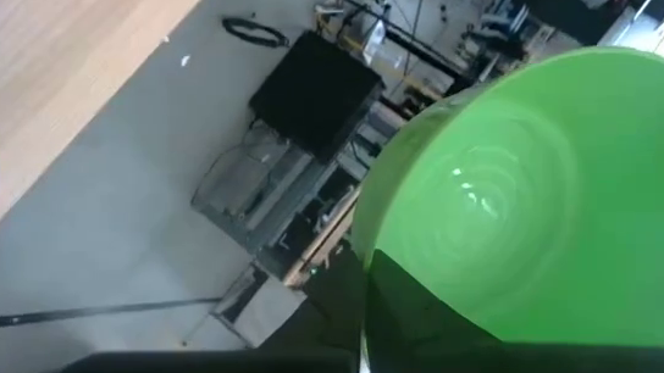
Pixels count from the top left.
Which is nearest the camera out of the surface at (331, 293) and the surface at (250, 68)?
surface at (331, 293)

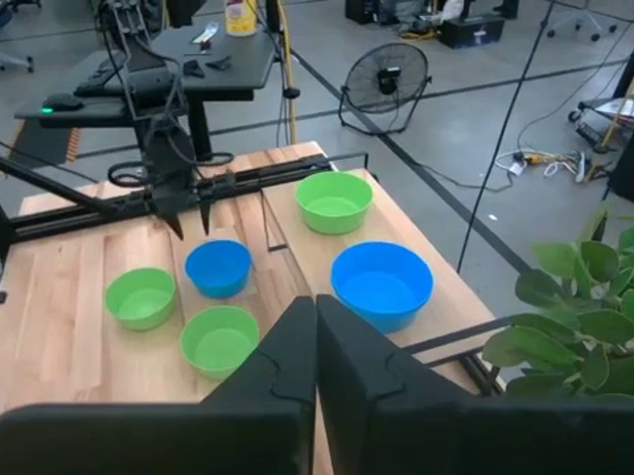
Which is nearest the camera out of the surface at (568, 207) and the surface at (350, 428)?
surface at (350, 428)

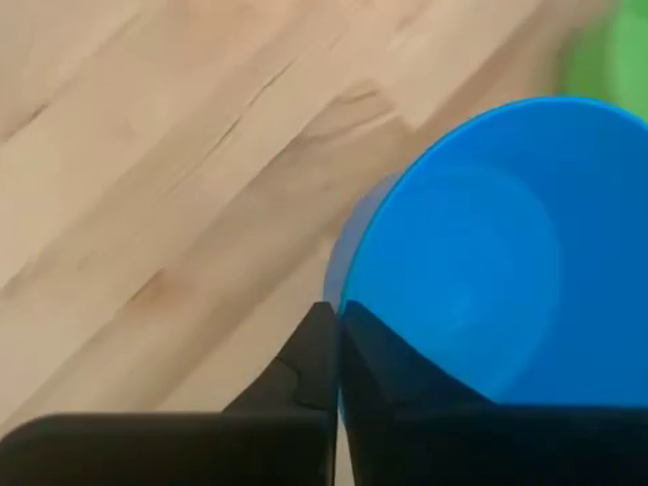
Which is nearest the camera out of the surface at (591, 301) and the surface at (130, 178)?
surface at (591, 301)

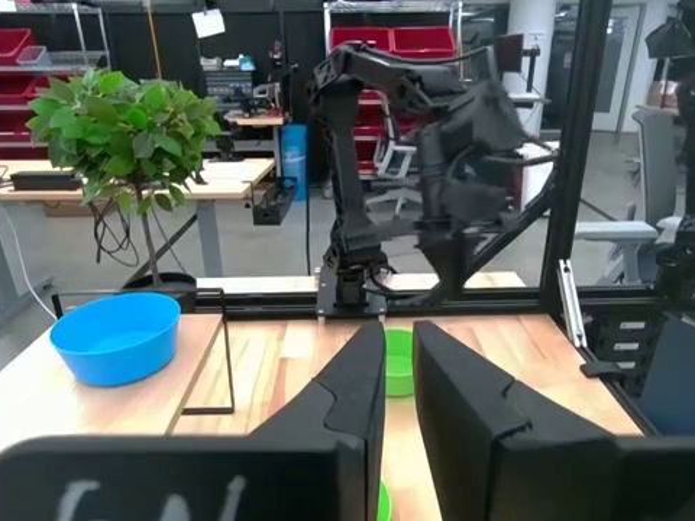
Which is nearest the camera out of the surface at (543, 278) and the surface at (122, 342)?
surface at (122, 342)

